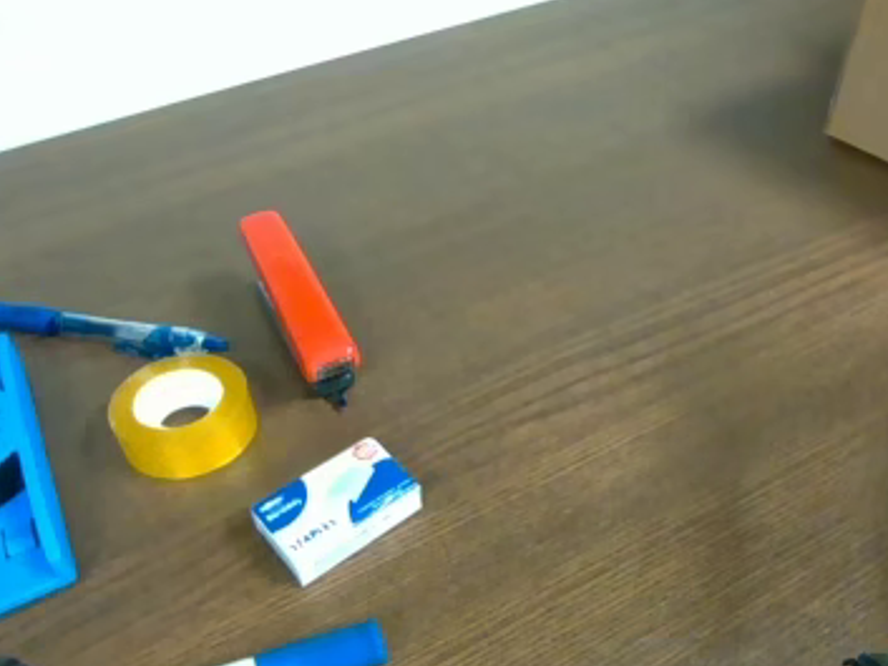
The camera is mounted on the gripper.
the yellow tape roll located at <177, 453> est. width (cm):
5.0
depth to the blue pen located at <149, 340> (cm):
36.6
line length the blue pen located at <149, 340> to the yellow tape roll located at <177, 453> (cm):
8.1
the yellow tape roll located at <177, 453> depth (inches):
12.2
